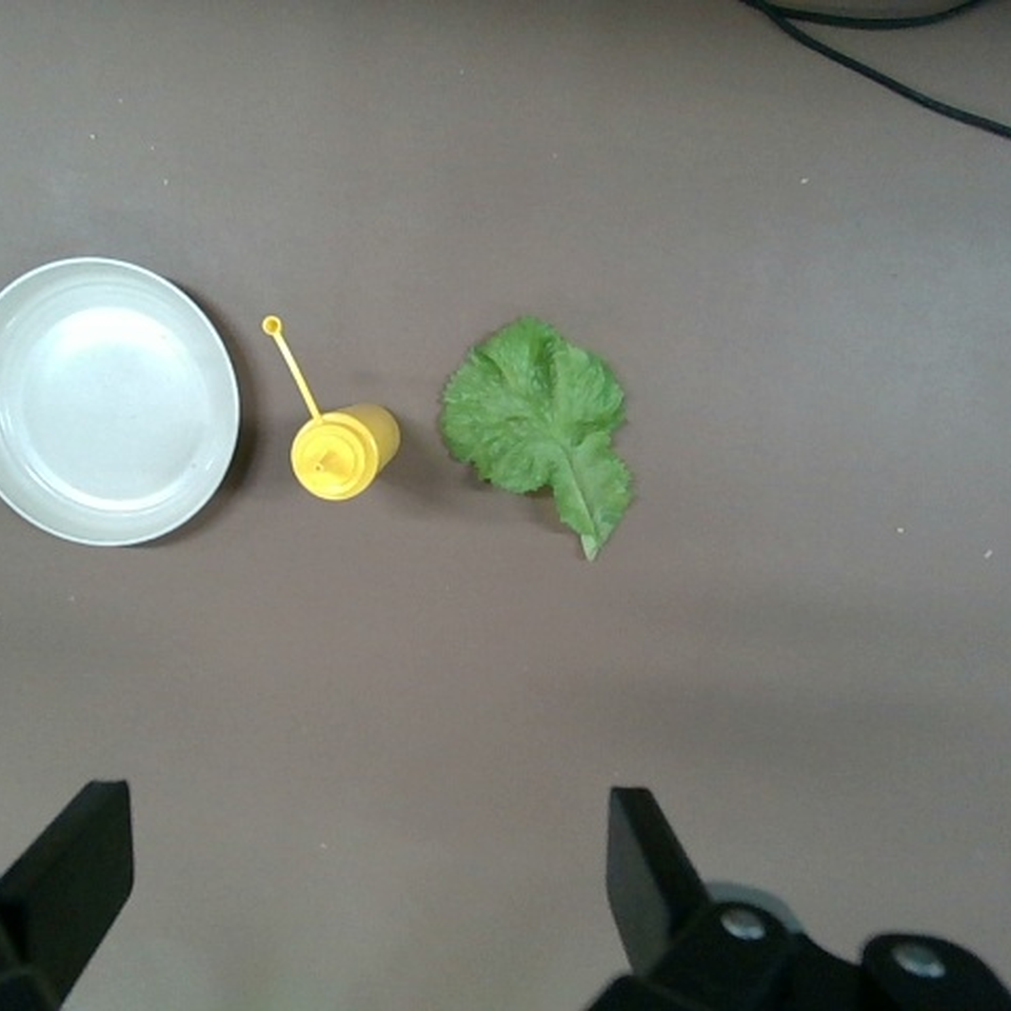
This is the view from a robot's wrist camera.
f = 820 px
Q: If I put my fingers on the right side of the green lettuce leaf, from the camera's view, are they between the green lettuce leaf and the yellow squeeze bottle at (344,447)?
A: no
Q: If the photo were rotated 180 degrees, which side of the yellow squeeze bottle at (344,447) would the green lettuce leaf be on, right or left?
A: left
